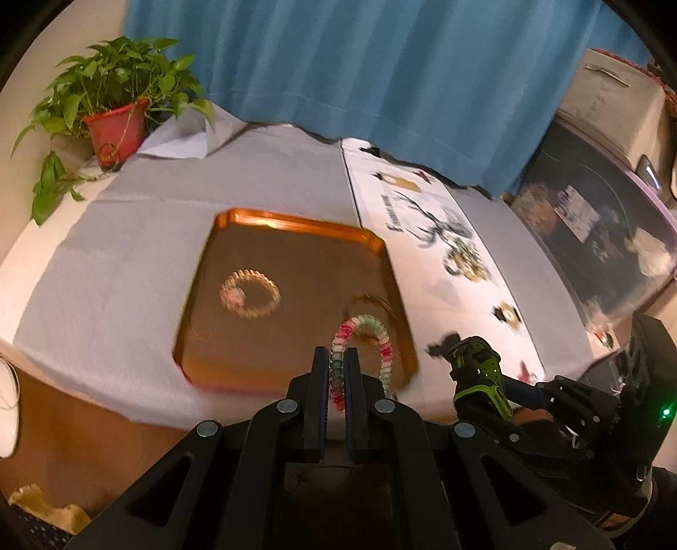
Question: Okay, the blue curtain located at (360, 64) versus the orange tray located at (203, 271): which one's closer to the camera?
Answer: The orange tray

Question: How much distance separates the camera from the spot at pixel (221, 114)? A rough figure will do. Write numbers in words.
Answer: Four hundred thirty-seven millimetres

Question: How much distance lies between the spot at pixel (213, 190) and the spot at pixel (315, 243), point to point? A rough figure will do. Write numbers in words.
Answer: Two hundred nine millimetres

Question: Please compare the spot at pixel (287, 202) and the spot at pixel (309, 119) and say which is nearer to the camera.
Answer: The spot at pixel (287, 202)

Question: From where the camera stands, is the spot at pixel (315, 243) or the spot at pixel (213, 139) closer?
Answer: The spot at pixel (315, 243)

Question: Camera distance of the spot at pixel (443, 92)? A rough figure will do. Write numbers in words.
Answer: Four hundred ninety millimetres

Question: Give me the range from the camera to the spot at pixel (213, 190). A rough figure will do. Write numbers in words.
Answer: Three hundred eighty-eight millimetres

